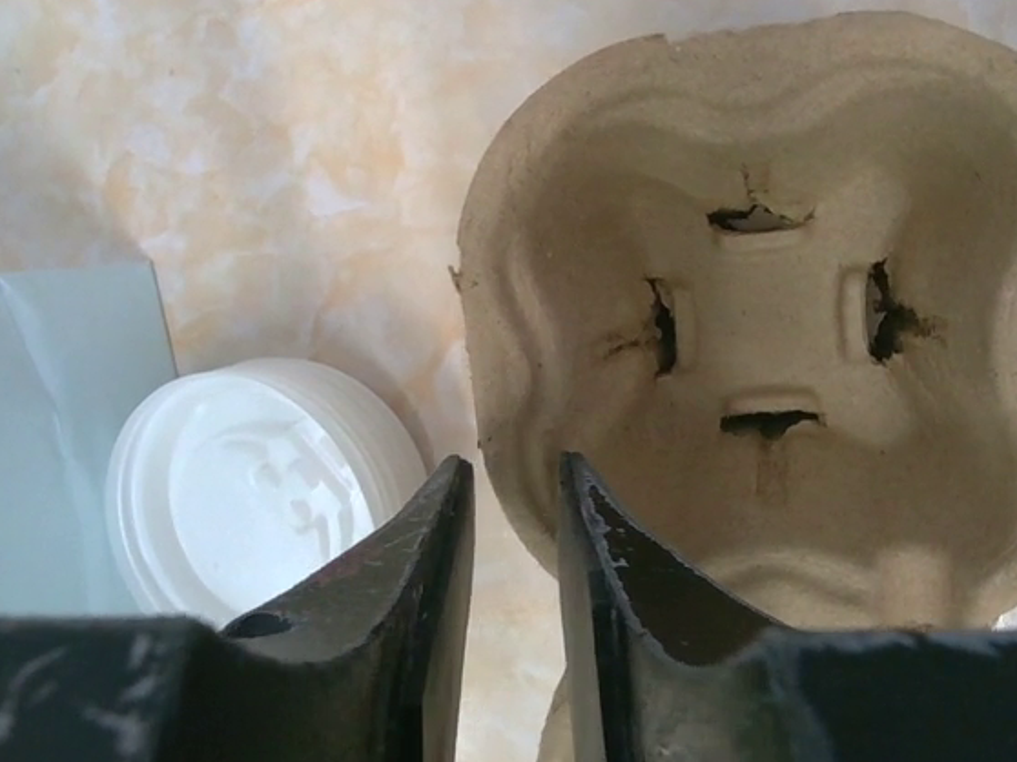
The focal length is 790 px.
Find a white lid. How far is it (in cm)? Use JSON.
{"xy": [265, 465], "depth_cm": 22.6}
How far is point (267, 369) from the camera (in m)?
0.22
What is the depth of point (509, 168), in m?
0.14
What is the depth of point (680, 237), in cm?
17.9
